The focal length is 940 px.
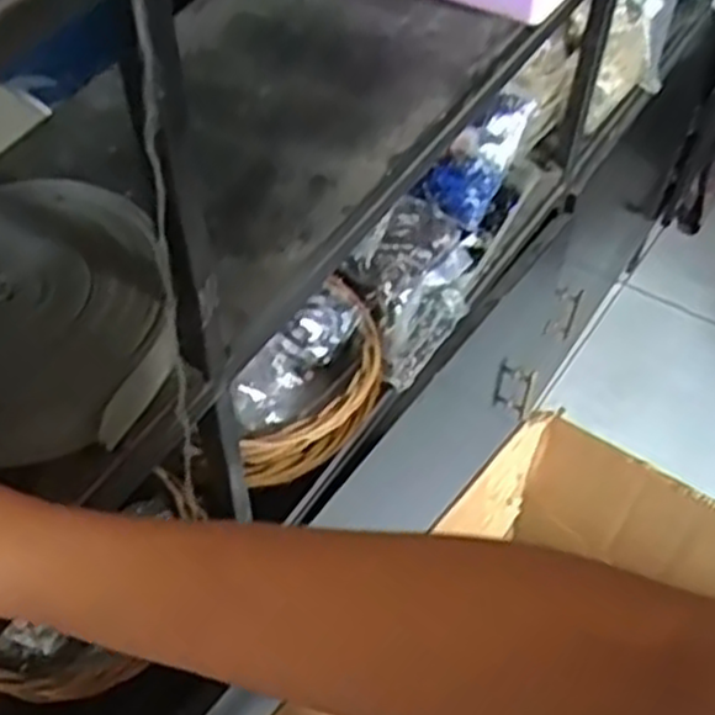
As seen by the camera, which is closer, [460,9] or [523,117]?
[460,9]

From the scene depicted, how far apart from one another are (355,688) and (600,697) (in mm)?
77

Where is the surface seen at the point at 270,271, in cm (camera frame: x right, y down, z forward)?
(-5.5, -5.2, 58.6)

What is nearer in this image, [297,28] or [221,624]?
[221,624]

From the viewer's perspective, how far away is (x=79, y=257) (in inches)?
20.55

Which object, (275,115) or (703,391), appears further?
(703,391)

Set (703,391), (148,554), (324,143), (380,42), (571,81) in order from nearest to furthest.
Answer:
(148,554)
(324,143)
(380,42)
(571,81)
(703,391)

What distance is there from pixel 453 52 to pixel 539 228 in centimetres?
37.9

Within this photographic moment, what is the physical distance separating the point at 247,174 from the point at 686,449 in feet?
4.383

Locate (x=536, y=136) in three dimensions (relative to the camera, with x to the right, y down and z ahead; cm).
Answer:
(18.9, -23.4, 104.6)

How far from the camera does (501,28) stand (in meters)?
0.724

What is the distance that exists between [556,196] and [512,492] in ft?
1.573

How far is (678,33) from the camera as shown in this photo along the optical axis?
45.98 inches

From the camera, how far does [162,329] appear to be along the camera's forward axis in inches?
19.89

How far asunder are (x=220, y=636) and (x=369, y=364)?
0.431 metres

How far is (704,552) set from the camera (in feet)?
2.117

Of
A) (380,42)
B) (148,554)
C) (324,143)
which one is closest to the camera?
(148,554)

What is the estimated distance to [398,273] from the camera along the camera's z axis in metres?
0.775

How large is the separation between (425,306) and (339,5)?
0.254 meters

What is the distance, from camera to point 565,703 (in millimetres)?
298

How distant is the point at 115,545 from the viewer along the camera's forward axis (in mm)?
280

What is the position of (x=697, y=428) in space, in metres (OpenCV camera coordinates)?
(0.608, 0.133, 1.744)

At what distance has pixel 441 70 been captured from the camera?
0.701m
